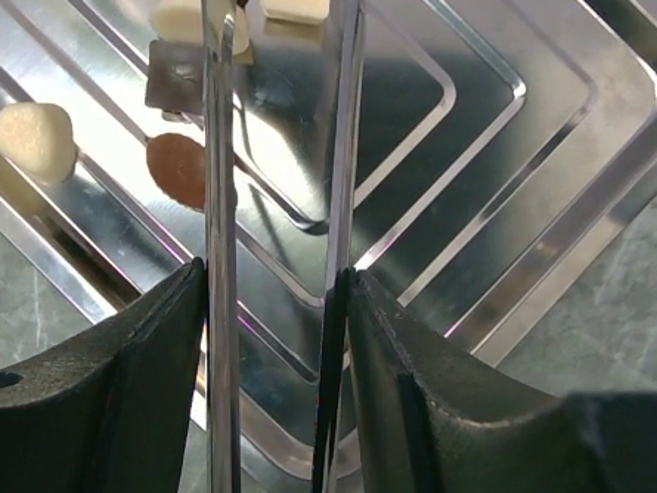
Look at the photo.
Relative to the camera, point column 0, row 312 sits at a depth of 234 mm.
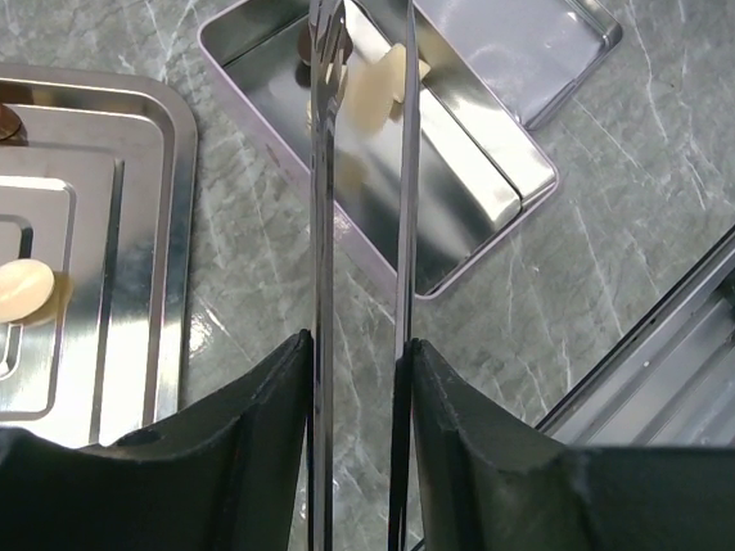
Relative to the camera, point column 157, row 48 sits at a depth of 313 mm.
